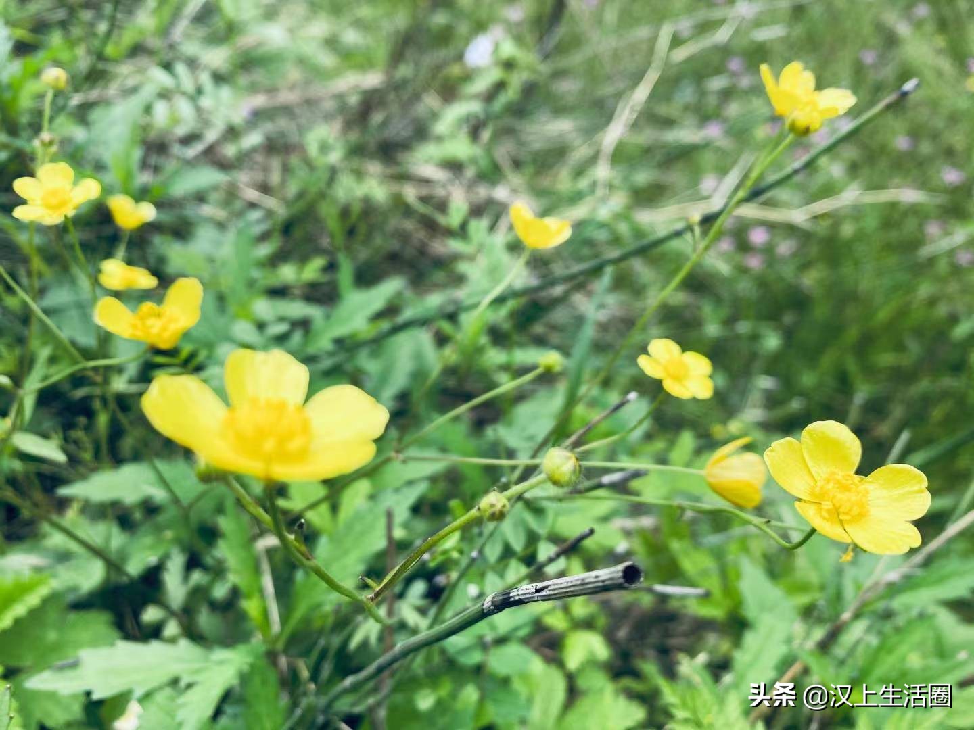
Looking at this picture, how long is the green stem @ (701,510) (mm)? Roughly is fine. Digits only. 32
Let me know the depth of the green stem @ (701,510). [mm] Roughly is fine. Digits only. 104
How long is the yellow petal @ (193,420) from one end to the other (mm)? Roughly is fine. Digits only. 13
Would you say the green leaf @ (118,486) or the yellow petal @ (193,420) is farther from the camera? green leaf
